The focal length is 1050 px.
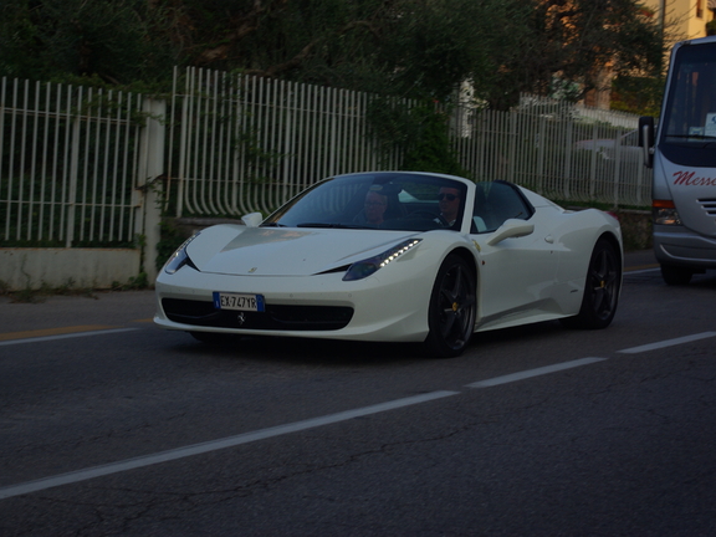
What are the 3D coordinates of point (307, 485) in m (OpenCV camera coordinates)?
(-0.20, 0.86, 4.16)

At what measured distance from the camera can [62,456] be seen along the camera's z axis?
452cm

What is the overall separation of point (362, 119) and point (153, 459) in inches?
444

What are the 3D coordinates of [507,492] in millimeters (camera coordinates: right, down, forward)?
(591, 886, 4153)

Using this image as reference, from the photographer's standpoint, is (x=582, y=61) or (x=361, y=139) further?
(x=582, y=61)

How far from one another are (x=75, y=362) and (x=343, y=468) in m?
3.10

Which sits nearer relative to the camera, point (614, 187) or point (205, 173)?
point (205, 173)

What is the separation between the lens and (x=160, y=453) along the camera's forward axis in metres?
4.60

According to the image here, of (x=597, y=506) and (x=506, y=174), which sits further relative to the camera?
(x=506, y=174)

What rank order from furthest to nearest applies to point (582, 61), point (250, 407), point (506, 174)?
point (582, 61) → point (506, 174) → point (250, 407)

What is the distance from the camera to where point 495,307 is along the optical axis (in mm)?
7644

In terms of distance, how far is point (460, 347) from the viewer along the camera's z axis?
7238mm

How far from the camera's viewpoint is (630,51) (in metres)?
25.2

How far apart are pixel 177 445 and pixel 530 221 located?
4.46 m

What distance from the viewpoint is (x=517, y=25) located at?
19978 millimetres

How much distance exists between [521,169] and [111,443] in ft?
50.1

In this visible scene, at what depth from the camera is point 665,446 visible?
4.97 metres

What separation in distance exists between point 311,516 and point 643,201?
20.4 metres

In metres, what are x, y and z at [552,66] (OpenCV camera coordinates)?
(4.62, -4.80, 24.99)

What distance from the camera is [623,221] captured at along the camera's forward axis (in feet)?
67.1

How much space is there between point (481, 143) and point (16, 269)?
949cm

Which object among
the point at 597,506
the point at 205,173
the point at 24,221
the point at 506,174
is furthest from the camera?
the point at 506,174

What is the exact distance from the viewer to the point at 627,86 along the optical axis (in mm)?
26290
